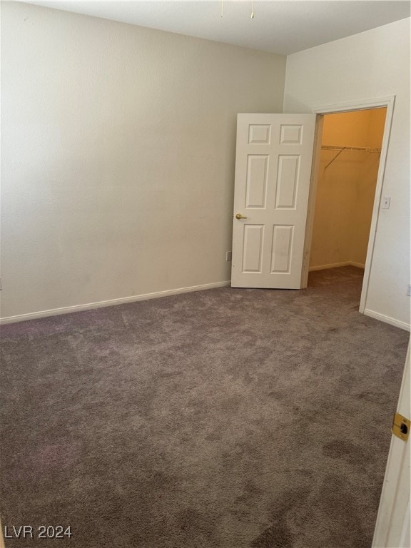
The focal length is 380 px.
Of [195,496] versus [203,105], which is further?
[203,105]

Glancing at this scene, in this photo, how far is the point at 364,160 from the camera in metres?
5.30

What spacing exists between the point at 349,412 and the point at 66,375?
187 centimetres

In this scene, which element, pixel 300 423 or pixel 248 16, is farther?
pixel 248 16

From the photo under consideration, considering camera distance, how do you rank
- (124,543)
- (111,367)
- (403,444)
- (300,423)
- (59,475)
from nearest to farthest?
1. (403,444)
2. (124,543)
3. (59,475)
4. (300,423)
5. (111,367)

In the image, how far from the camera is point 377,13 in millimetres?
2979

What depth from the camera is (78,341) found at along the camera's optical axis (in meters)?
3.11

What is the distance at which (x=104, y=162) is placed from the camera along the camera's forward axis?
350 cm

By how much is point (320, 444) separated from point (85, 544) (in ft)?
4.00

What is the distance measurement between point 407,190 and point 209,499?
9.62 ft

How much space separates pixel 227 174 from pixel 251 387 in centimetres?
254

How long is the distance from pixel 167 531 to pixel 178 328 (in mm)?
1932

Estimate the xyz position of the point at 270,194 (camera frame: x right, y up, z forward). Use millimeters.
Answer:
(716, 882, 4191)

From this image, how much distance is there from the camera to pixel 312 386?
2543 millimetres

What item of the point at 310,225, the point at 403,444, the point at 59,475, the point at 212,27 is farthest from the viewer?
the point at 310,225

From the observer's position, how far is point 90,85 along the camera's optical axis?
3.29m

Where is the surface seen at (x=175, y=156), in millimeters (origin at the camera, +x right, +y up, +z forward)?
(-309, 1196, 3854)

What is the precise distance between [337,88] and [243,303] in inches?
93.2

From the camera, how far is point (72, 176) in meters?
3.38

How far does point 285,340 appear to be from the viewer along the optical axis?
3.19m

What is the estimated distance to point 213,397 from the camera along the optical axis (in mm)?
2406

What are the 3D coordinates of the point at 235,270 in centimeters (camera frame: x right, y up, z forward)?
(35, 5, 441)

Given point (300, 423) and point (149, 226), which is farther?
point (149, 226)
